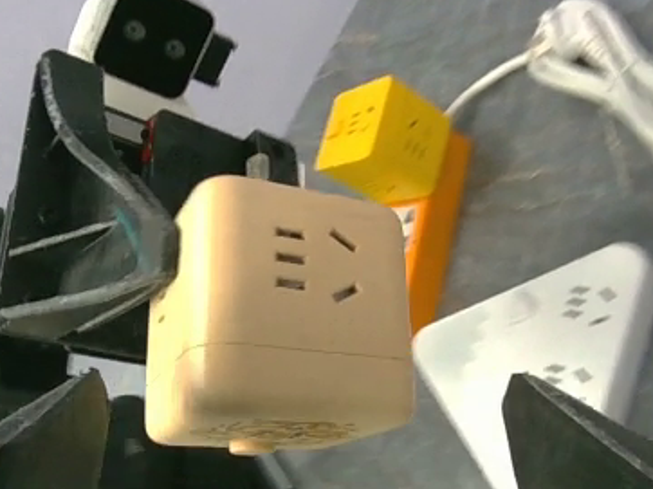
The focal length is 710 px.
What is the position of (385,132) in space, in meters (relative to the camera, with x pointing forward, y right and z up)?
(0.449, 0.036, 0.069)

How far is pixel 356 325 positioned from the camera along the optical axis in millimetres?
166

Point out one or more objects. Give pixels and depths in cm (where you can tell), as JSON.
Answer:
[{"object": "white cable", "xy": [644, 87]}, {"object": "cube", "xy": [276, 313], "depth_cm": 15.9}]

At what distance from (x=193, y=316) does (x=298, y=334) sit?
2.4 centimetres

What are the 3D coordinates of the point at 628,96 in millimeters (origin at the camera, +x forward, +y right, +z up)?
(380, 159, 78)

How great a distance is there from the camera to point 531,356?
0.357 metres

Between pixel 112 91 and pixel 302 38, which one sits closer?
pixel 112 91

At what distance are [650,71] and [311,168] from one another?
344 mm

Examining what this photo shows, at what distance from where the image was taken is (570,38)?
0.427 metres

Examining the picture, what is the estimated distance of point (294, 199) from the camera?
172 mm

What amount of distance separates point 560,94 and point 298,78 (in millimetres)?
369

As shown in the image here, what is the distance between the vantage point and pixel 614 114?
42.3cm

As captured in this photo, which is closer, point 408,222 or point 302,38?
point 408,222

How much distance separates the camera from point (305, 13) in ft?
2.533

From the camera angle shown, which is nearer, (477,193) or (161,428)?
(161,428)

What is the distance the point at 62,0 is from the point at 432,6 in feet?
1.119

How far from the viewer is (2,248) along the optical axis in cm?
22.8

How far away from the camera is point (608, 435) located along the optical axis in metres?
0.105
